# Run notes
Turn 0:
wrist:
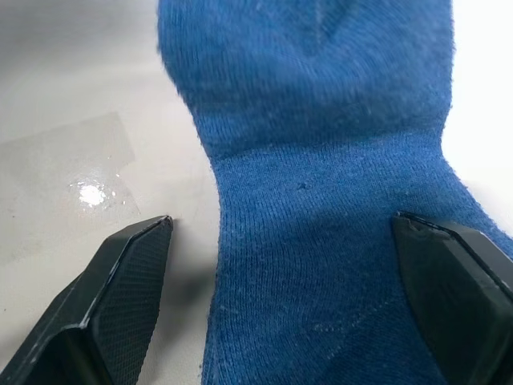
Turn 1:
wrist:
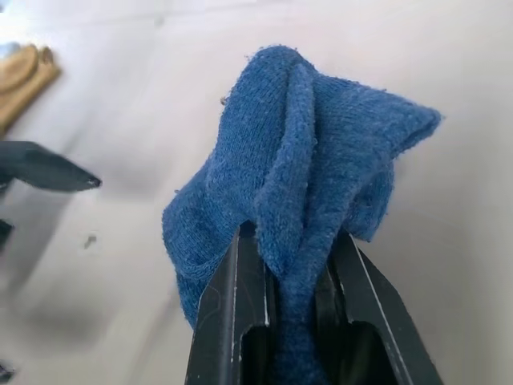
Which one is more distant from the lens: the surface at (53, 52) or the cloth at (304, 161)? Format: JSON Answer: {"result": "surface at (53, 52)"}
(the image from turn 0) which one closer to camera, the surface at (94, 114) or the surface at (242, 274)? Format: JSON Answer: {"result": "surface at (242, 274)"}
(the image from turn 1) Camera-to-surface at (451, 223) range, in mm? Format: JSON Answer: {"result_mm": 105}
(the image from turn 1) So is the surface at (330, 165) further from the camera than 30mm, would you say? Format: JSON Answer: {"result": true}
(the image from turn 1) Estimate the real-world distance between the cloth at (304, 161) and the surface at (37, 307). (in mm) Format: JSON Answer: {"result_mm": 172}
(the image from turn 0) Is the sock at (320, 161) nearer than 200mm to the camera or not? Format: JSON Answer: {"result": true}
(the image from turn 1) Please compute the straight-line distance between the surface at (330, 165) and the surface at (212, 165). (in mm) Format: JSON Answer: {"result_mm": 34}
